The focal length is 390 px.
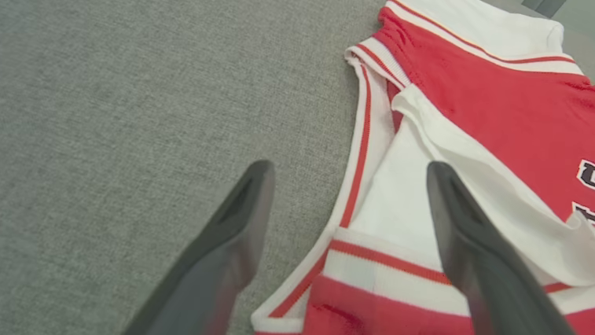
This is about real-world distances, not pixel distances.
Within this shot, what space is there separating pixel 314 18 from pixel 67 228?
0.164 metres

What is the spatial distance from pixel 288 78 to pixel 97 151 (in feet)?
0.292

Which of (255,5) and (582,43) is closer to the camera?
(255,5)

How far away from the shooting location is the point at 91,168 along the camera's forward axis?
14.3cm

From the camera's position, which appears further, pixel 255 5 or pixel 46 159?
pixel 255 5

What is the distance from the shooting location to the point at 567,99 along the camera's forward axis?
0.247 m

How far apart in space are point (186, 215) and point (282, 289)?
0.043 m

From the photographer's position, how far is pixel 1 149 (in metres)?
0.139

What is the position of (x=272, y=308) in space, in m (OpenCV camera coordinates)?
(-0.008, 0.047, 0.133)

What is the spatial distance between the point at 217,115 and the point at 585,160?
0.706 ft

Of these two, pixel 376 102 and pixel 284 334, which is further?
pixel 376 102

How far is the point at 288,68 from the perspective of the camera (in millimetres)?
194

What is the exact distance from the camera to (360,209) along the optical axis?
15.6 cm

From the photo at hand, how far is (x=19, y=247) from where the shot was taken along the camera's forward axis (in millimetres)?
126

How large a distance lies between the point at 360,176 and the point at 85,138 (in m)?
0.107

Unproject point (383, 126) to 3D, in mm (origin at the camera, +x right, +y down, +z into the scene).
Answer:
(42, -20, 185)

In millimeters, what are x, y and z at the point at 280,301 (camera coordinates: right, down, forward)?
(-6, 46, 134)

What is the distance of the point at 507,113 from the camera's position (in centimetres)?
22.0

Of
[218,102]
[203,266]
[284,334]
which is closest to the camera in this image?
[203,266]

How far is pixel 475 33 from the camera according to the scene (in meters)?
0.256

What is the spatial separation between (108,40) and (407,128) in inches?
5.55

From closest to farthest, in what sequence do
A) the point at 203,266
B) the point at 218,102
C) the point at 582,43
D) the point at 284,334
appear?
the point at 203,266 → the point at 284,334 → the point at 218,102 → the point at 582,43

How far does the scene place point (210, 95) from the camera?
0.172 meters
